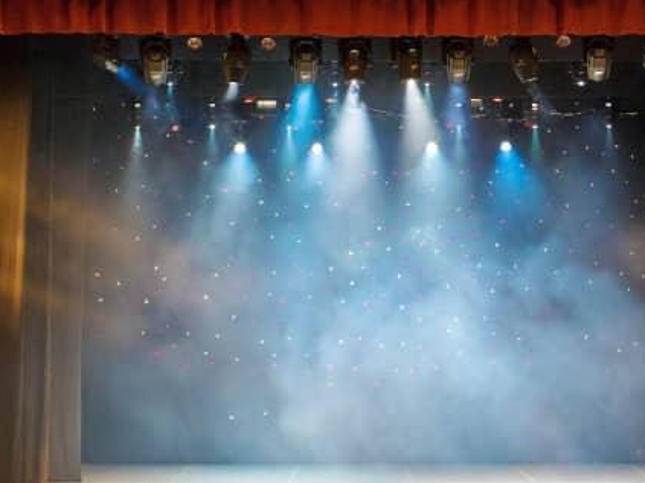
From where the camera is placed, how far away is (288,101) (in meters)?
14.5

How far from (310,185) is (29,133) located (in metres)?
3.65

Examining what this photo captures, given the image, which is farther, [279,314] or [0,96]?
[279,314]

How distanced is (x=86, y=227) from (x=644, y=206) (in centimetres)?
558

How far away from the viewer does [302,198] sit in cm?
1475

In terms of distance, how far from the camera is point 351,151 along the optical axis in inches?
582

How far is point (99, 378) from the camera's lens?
585 inches

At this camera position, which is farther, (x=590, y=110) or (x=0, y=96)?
(x=590, y=110)

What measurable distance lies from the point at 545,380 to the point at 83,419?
472 centimetres

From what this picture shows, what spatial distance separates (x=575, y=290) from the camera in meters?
14.7

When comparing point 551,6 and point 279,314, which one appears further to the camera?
point 279,314

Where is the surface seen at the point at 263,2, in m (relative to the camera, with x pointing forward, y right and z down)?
(9.66, -0.39, -1.58)

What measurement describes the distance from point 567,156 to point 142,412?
506 cm

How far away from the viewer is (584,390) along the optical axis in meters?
14.6

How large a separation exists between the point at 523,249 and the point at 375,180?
167 cm

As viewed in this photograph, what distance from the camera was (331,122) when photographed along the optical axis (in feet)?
48.3

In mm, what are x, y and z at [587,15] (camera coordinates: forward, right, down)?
(9628, 1765, -1501)

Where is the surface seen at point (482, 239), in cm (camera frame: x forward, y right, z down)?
(1476, 163, -2)

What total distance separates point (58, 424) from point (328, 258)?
326 centimetres

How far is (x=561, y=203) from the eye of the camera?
14.7 meters

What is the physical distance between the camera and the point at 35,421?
1258cm
